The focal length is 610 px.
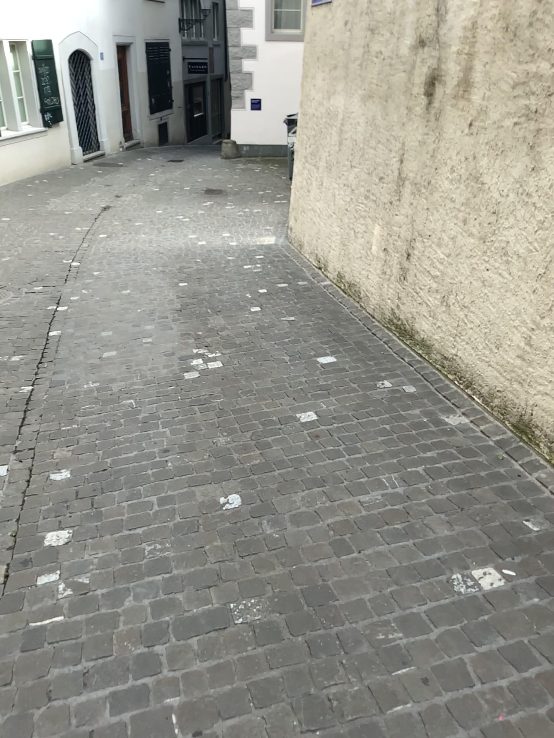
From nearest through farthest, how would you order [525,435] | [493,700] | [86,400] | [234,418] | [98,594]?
[493,700]
[98,594]
[525,435]
[234,418]
[86,400]

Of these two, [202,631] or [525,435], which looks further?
[525,435]

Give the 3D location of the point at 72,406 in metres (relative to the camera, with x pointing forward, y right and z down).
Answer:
(3.60, -1.20, 0.27)

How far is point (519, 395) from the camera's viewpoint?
290 cm

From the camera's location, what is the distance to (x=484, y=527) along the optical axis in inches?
92.2

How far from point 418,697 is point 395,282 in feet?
10.00

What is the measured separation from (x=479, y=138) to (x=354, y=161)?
1.95m

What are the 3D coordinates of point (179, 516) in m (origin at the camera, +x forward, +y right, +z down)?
(2.51, -0.40, 0.64)

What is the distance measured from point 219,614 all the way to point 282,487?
78 centimetres

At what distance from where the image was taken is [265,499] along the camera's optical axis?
8.54 feet

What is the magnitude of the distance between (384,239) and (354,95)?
1330 millimetres

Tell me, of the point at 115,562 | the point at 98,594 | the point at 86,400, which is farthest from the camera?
the point at 86,400

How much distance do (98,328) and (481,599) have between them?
3.70 metres

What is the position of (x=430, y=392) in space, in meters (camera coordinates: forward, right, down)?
(3.51, 0.88, 0.18)

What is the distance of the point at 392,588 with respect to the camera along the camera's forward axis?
81.1 inches

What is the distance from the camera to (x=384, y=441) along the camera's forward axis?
9.91 feet

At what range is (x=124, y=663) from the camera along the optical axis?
5.98ft

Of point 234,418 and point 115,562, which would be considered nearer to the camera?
point 115,562

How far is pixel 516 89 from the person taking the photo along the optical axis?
2.76 meters

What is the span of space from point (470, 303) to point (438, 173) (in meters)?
0.83

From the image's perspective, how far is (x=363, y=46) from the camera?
4668mm

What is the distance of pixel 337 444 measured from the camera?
302cm
